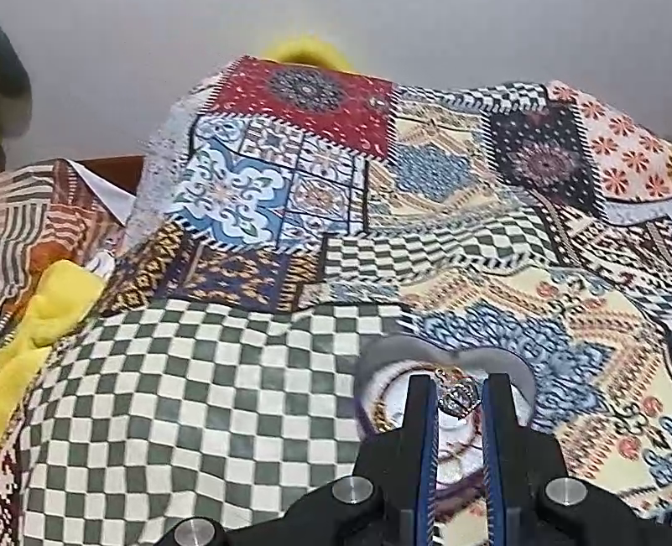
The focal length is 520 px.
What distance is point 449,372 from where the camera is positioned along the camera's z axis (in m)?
0.278

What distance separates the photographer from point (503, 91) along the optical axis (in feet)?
2.409

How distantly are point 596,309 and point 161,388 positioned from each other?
0.290 meters

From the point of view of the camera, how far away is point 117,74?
1341 mm

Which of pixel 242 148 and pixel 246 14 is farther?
pixel 246 14

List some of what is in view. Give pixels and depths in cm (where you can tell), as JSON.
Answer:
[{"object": "heart-shaped grey jewelry box", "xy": [513, 362]}, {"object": "small silver earring", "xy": [457, 398], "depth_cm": 26.6}, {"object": "patchwork bedspread", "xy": [259, 366], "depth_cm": 30.1}]

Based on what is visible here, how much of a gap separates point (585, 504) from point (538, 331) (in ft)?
0.900

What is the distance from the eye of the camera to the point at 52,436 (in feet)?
0.864

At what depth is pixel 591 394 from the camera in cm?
26.0

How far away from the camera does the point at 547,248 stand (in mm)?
414

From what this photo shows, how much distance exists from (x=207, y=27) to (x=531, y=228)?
3.865 ft

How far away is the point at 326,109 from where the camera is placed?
2.200 feet

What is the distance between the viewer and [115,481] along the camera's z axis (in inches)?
9.61

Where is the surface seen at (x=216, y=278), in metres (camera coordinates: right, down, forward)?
(-0.092, 0.004, 0.389)

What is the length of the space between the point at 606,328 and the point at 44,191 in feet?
3.063

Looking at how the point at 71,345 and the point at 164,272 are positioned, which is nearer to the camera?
the point at 71,345

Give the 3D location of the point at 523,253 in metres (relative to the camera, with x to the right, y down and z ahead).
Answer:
(0.152, -0.016, 0.398)

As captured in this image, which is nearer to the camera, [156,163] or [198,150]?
[198,150]
